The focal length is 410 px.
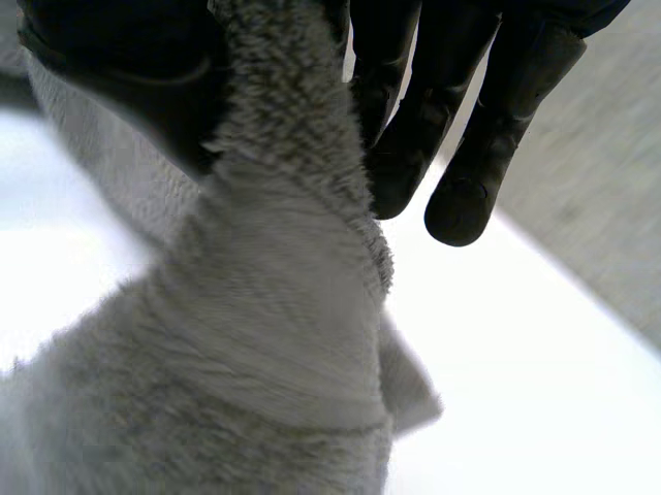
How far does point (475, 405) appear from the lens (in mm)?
377

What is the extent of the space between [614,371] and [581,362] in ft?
0.17

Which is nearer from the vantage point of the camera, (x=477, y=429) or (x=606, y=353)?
(x=477, y=429)

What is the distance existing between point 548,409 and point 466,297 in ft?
0.44

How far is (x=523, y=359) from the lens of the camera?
434 mm

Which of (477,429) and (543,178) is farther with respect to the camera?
(543,178)

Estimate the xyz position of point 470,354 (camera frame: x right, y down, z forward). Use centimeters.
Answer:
(14.5, 11.1, 40.9)

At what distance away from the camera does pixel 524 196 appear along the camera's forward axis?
2.185 ft

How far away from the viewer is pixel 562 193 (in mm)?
625

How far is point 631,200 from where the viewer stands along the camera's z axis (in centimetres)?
56.7

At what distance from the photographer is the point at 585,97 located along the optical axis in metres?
0.58

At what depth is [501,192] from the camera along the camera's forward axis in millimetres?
688

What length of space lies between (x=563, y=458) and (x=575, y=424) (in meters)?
0.05

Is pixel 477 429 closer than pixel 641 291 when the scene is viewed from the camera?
Yes

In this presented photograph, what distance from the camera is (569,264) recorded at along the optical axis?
63.7 centimetres

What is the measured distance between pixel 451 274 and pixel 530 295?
0.434 ft

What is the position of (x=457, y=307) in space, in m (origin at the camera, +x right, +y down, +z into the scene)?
(0.140, 0.069, 0.437)

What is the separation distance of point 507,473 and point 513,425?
48mm

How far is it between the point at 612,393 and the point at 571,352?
58mm

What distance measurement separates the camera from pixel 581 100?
1.920 ft

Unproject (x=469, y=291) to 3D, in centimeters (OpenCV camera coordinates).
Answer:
(16.2, 5.4, 46.3)
